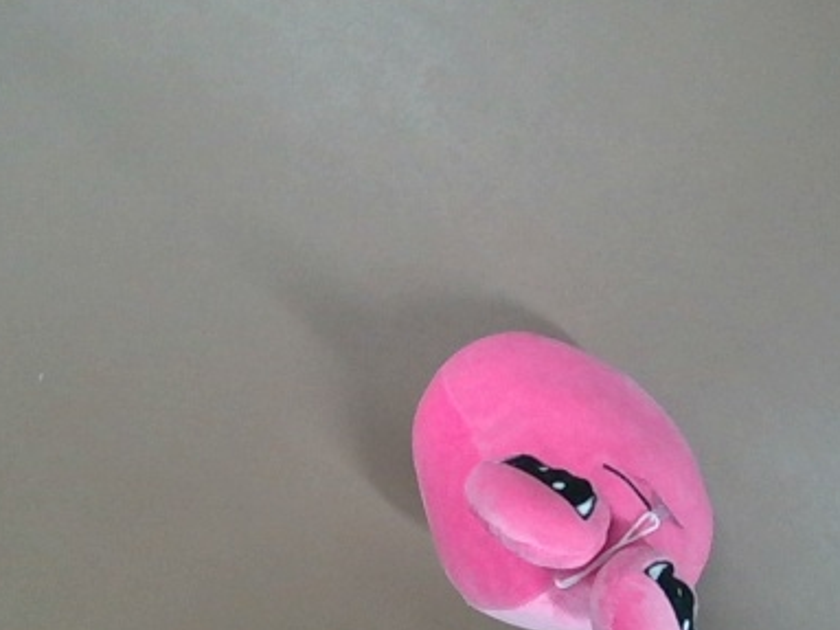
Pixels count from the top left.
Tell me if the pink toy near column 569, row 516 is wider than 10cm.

yes

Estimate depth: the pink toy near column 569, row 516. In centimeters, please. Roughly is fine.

about 34cm

